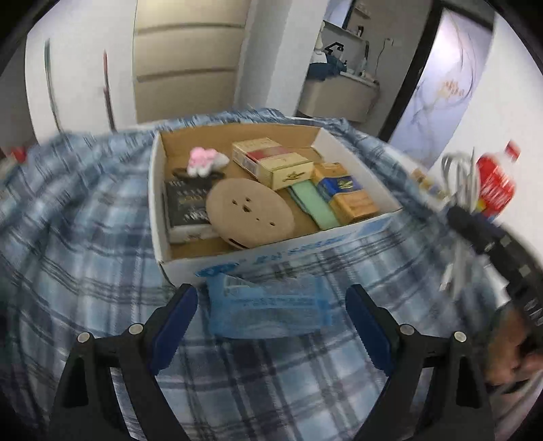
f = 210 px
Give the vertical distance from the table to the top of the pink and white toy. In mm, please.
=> 33mm.
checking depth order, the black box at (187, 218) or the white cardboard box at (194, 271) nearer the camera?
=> The white cardboard box.
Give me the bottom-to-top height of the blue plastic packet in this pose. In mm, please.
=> 30mm.
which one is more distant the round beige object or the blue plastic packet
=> The round beige object.
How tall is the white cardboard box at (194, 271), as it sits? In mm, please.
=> 43mm.
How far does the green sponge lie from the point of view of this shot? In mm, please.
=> 227mm.
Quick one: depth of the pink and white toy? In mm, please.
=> 201mm.
